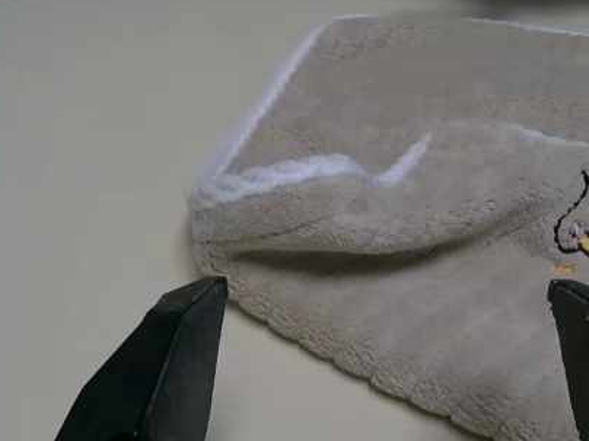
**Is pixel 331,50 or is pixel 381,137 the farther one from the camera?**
pixel 331,50

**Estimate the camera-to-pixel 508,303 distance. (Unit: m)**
roughly 0.196 metres

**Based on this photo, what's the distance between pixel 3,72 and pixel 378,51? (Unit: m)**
roughly 0.232 metres

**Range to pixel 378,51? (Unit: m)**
roughly 0.360 metres

